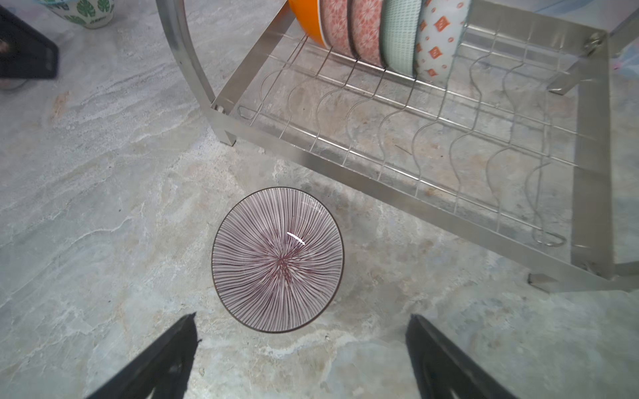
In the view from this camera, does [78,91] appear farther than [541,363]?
Yes

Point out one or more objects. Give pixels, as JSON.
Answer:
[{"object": "green-leaf bowl", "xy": [87, 12]}]

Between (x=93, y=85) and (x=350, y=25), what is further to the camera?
(x=93, y=85)

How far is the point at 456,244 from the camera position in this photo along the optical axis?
0.802ft

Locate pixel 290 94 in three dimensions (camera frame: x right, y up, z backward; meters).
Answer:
(-0.018, 0.143, -0.326)

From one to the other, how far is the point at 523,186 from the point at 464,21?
0.191 m

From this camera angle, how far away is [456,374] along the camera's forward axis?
2.45 inches

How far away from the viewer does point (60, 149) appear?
0.305 meters

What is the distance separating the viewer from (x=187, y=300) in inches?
9.16

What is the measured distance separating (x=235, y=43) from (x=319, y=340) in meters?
0.417

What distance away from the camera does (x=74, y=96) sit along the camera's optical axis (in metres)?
0.338

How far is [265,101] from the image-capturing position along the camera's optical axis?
323mm

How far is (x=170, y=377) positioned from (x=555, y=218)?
1.231 ft

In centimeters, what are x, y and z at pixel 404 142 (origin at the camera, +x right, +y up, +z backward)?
(13.4, 6.9, -29.2)

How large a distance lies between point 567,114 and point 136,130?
23.01 inches

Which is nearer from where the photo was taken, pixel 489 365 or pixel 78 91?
pixel 489 365

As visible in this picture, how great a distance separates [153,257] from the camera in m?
0.249

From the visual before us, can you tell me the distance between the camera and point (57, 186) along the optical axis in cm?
28.4
